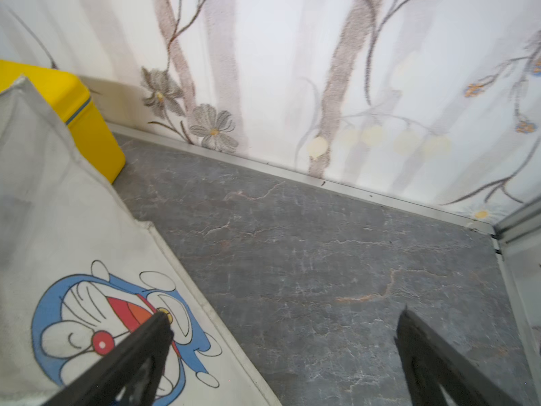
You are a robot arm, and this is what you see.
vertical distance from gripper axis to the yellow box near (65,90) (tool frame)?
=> up 0.072 m
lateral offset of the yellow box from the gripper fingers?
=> left 0.267 m
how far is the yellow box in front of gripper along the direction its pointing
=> 0.243 m
